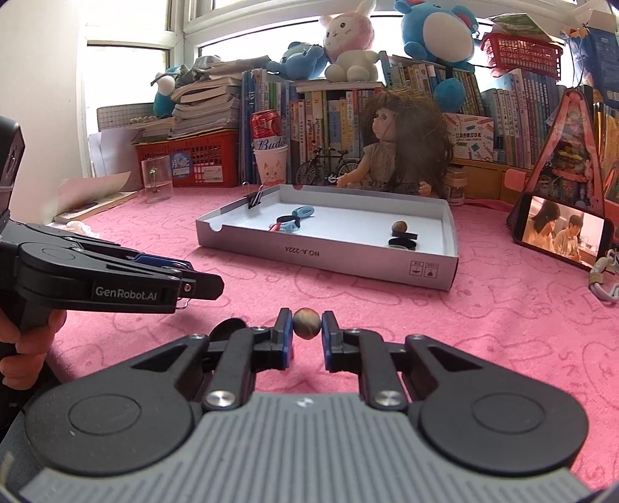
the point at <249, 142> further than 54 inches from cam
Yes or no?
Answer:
No
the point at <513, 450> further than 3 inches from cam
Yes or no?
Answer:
No
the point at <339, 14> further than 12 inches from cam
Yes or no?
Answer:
Yes
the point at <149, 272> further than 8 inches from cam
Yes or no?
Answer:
No
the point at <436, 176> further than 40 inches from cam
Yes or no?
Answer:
No
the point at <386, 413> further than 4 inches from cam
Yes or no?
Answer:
No
